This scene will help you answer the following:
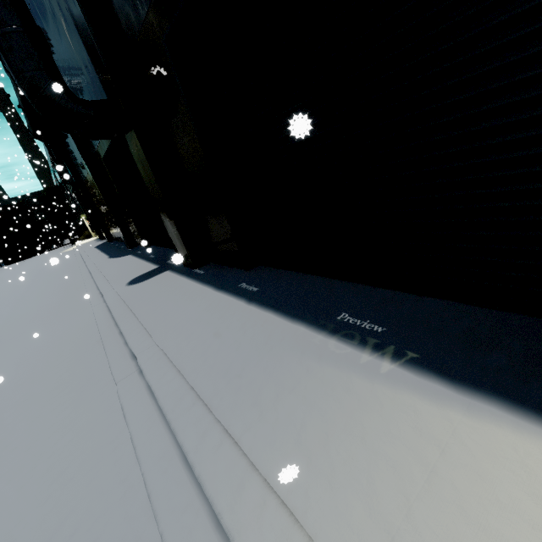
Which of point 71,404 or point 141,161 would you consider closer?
point 71,404

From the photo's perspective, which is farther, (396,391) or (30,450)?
(30,450)

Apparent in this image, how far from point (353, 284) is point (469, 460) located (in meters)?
2.64

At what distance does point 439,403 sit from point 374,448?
0.64 meters

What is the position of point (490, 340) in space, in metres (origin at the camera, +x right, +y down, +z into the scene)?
(2.04, 0.64, 2.52)

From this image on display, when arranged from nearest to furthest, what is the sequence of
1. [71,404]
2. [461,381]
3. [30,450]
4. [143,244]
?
[461,381] → [30,450] → [71,404] → [143,244]

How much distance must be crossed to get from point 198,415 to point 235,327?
60.4 inches

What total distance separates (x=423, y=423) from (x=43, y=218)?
76.0m

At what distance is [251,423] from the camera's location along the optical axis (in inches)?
96.9

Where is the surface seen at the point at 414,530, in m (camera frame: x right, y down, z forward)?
(0.80, 1.45, 1.51)

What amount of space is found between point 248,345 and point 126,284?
6475 millimetres

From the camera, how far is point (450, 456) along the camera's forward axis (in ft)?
5.83

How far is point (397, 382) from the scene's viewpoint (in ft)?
7.86

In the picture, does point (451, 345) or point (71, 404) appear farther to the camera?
point (71, 404)

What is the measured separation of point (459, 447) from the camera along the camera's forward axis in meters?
1.80

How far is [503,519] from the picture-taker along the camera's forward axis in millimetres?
1448

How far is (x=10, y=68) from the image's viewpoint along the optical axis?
6191 millimetres

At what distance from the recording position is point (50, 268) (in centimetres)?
2073

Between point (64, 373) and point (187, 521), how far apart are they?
13.9ft

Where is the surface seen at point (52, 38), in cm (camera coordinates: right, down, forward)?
(-802, -851, 992)

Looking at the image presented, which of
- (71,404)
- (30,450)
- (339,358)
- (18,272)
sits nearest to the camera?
(339,358)

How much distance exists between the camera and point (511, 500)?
1502mm

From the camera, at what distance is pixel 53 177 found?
44.7 meters
